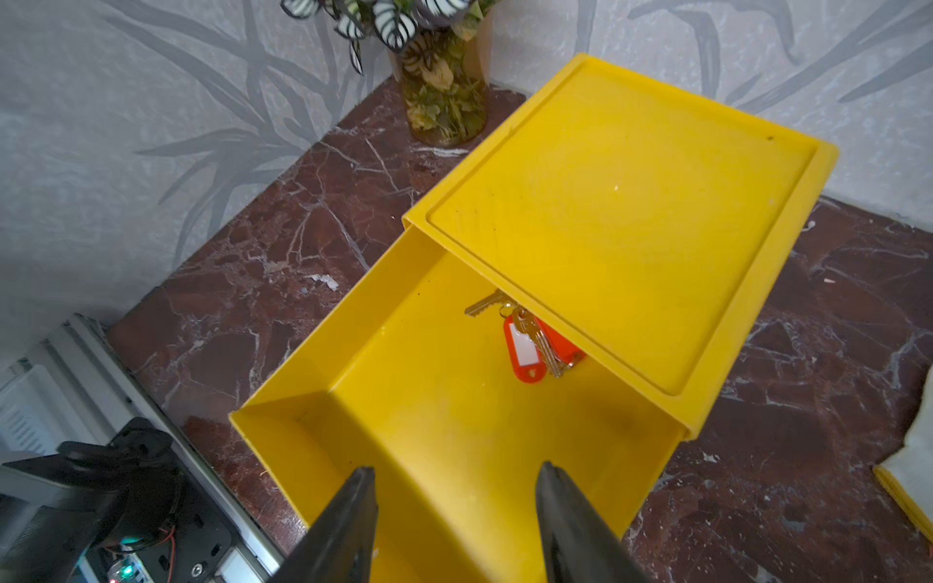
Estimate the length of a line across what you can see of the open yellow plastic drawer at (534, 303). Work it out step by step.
Real size ~ 18.5 cm
Opposite edges: (418, 202), (690, 439)
Apparent size = sqrt((690 - 418)**2 + (439 - 202)**2) = 361 px
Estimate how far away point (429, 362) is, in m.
0.243
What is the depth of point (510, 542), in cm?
19.6
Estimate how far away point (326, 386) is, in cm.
24.3
